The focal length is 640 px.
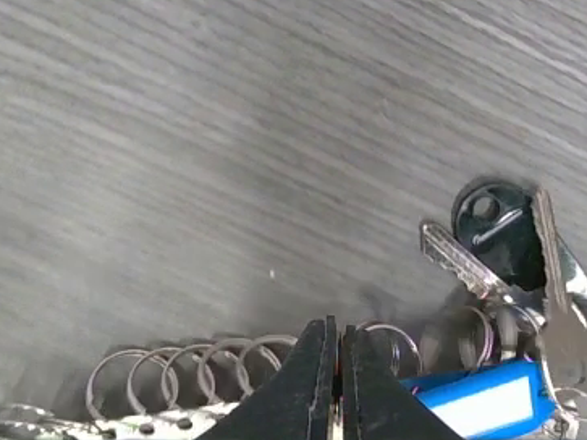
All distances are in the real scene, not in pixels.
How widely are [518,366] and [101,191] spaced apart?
0.119 meters

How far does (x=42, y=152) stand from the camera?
0.168m

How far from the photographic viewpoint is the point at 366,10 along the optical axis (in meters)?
0.158

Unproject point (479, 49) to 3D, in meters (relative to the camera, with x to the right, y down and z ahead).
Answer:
(0.047, -0.043, 0.158)

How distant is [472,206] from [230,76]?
0.230ft

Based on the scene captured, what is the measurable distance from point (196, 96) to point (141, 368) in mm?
75

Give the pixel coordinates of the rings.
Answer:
[190, 364]

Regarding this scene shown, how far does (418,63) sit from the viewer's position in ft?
0.522

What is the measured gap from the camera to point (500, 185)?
0.162 m

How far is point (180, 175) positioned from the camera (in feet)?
0.548

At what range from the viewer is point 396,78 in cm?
16.0

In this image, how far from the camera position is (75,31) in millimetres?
163

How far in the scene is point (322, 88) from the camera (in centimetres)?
16.1

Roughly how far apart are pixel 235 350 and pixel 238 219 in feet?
0.119

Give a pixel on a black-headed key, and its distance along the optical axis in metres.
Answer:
(497, 238), 0.165 metres

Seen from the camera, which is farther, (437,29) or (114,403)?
(114,403)

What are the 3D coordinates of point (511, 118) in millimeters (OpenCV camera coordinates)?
(56, -26, 160)

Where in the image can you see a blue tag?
(477,400)
